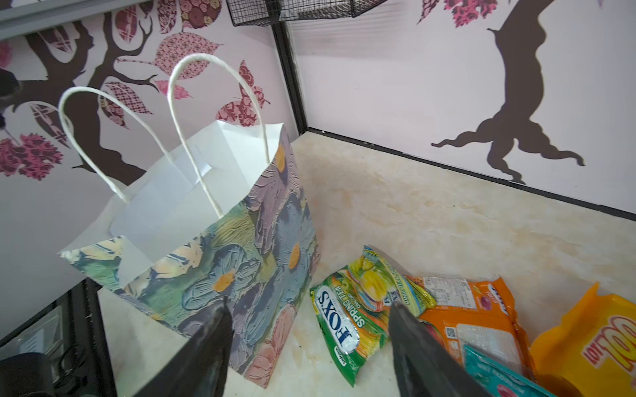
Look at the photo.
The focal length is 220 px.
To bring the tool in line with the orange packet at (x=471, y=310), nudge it right.
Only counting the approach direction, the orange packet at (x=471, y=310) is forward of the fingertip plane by 12.9 cm.
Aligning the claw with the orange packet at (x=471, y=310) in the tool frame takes 21.7 cm right and 17.8 cm down.
